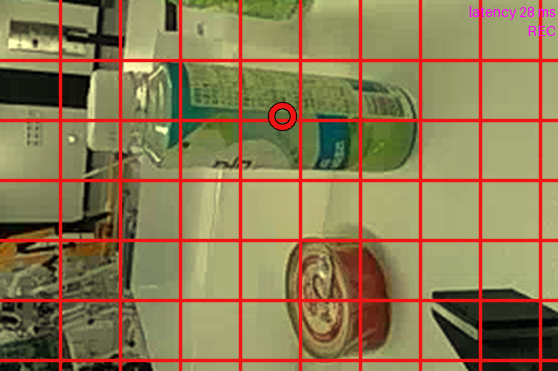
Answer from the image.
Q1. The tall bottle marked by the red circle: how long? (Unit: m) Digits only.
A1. 0.187

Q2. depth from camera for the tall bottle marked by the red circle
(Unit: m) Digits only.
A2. 0.240

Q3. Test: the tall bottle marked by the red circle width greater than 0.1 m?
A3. no

